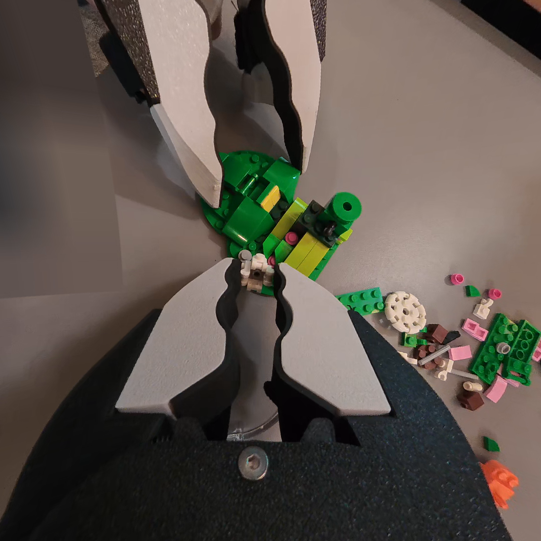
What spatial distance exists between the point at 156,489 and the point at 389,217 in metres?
0.197

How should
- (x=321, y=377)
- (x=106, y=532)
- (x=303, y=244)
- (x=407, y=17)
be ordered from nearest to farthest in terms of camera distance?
(x=106, y=532) → (x=321, y=377) → (x=303, y=244) → (x=407, y=17)

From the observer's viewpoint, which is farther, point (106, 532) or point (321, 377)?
point (321, 377)

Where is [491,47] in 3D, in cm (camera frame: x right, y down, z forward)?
(18.7, -18.9, 24.4)

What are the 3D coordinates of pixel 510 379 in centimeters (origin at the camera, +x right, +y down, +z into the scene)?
(15.8, 7.3, 17.6)

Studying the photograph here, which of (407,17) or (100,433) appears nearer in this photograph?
(100,433)

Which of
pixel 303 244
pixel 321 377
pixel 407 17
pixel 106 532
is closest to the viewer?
pixel 106 532

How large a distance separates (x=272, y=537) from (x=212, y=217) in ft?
0.483

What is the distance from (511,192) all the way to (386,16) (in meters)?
0.173

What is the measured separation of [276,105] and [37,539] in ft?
0.607

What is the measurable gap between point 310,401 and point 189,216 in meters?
0.133

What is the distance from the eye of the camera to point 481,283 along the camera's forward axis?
0.196 meters

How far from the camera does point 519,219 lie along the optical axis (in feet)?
0.703

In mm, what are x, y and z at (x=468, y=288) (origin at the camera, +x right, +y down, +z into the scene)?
(138, 14, 190)

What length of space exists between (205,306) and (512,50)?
34.5 centimetres

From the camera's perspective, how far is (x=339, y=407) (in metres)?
0.062

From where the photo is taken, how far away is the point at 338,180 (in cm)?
18.9

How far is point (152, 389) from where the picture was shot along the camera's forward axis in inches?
2.48

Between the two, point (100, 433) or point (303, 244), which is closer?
point (100, 433)

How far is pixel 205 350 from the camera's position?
0.075m

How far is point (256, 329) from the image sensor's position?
0.511 ft

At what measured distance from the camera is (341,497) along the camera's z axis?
0.044 metres

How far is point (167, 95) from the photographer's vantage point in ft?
0.370
